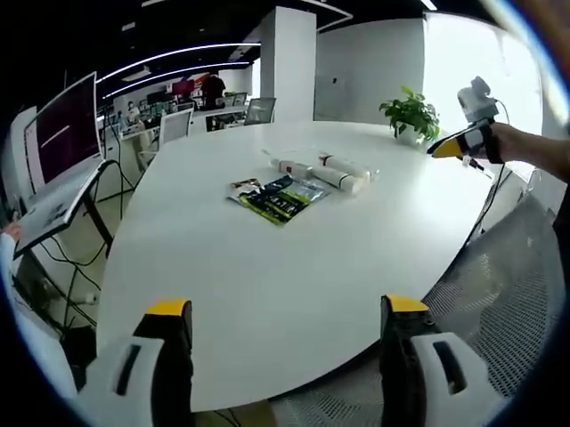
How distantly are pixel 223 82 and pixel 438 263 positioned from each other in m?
4.575

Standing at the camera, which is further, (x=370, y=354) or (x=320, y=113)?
(x=320, y=113)

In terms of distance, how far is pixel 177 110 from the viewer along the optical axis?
3.245 meters

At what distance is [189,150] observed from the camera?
0.687 m

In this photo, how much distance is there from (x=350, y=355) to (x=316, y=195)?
0.998ft

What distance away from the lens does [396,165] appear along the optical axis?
1.894 ft

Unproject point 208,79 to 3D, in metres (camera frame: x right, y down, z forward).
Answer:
(-1.764, -2.967, 3.103)

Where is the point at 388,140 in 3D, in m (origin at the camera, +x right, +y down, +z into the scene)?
(0.566, -0.410, 0.897)

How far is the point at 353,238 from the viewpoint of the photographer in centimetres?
28.7

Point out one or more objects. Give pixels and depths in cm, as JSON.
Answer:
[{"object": "round white table", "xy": [268, 266], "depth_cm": 24.4}]

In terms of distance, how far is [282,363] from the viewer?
0.142 m

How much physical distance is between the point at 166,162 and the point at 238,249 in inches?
22.68

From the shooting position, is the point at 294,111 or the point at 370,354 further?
the point at 294,111

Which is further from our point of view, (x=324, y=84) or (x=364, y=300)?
(x=324, y=84)

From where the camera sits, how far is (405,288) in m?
0.206

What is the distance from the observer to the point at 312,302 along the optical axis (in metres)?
0.202

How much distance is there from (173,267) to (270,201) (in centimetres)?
21.4

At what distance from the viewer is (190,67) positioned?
3749mm
